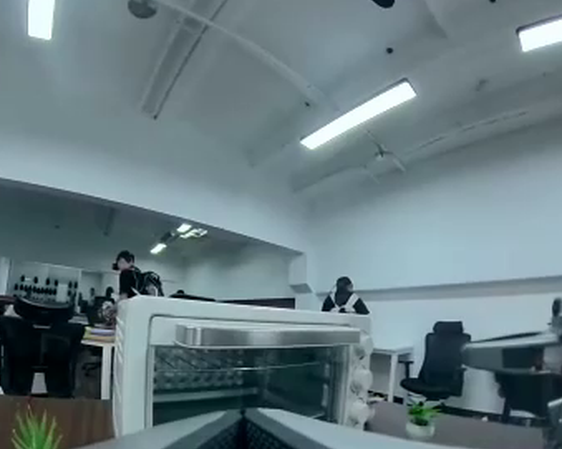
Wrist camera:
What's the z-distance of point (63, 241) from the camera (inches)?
131.4 inches.
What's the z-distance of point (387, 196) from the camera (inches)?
128.0 inches.
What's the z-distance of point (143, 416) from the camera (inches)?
6.9 inches.
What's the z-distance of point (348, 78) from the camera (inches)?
94.5 inches.
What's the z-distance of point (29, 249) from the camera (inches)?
113.3 inches.
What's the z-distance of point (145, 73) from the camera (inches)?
92.1 inches.
